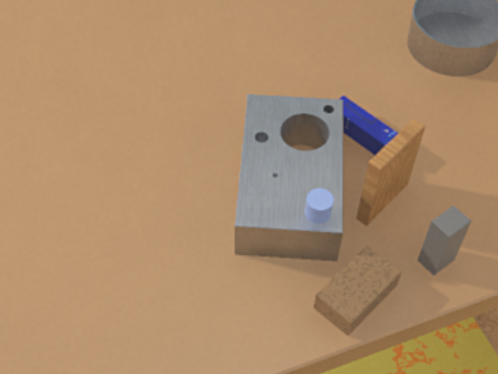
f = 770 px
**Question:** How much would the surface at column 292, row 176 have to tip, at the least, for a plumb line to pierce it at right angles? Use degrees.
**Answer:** 0 degrees

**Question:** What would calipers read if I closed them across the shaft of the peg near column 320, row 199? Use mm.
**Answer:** 20 millimetres

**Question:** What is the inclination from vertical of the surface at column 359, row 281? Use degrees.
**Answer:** 90 degrees

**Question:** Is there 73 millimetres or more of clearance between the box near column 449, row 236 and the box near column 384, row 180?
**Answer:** no

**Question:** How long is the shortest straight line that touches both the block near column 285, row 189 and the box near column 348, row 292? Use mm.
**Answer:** 14 millimetres

